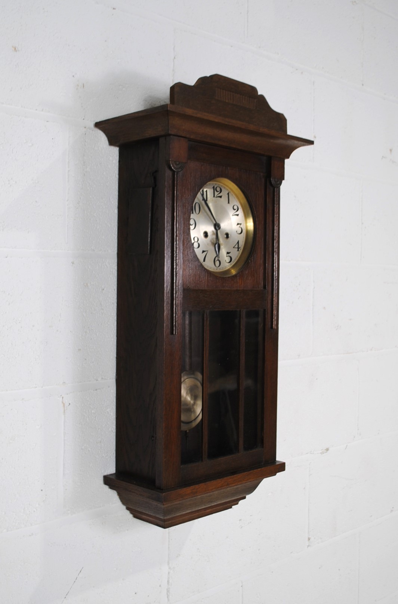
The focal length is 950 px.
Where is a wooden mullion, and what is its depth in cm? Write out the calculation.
Pixel: (206, 387)
Opposite edges: (204, 460), (207, 310)
Apparent span = √((207 - 204)² + (460 - 310)²) = 150 px
Actual span ≈ 26.1 cm
Distance from the camera = focal length · actual span / apparent span = 950 · 26.1 / 150 = 165.3 cm
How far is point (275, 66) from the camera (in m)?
1.973
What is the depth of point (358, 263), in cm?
219.0
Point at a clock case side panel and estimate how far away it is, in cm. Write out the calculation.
Pixel: (137, 310)
Opposite edges: (137, 476), (140, 143)
Apparent span = √((140 - 137)² + (476 - 143)²) = 333 px
Actual span ≈ 57.4 cm
Distance from the camera = focal length · actual span / apparent span = 950 · 57.4 / 333 = 163.8 cm
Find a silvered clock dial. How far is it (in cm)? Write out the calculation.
Pixel: (222, 228)
Opposite edges: (218, 178), (224, 276)
Apparent span = √((224 - 218)² + (276 - 178)²) = 98 px
Actual span ≈ 17.3 cm
Distance from the camera = focal length · actual span / apparent span = 950 · 17.3 / 98 = 167.7 cm
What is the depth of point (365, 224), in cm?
220.0
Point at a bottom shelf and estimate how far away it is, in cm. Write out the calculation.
Pixel: (187, 496)
Opposite edges: (123, 505), (283, 470)
Apparent span = √((283 - 123)² + (505 - 470)²) = 164 px
Actual span ≈ 28.2 cm
Distance from the camera = focal length · actual span / apparent span = 950 · 28.2 / 164 = 163.4 cm
